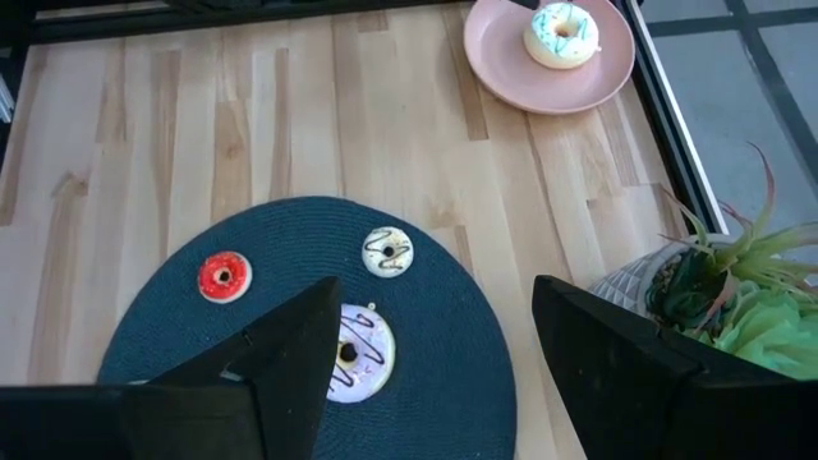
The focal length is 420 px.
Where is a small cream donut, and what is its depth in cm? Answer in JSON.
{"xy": [560, 37], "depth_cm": 45.2}
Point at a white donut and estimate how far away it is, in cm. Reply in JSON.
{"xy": [387, 253], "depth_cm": 40.2}
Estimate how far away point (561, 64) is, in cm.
47.2
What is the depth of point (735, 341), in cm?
24.2
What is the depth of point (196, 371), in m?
0.060
